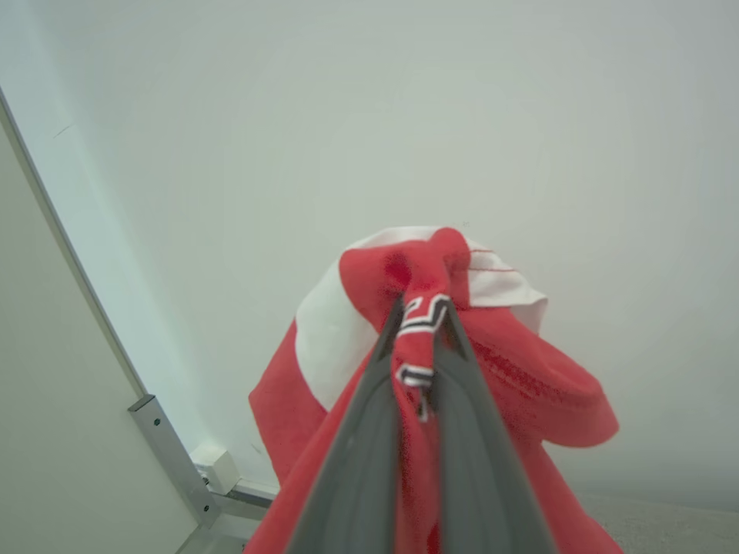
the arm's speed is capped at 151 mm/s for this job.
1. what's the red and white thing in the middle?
it's a bunched-up piece of fabric, maybe a shirt or other garment.
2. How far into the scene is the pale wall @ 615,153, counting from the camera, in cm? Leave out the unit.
33.3
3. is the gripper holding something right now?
yes, it is
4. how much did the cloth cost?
can't tell from a photo
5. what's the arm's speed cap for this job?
the arm's speed is capped at 151 mm/s.
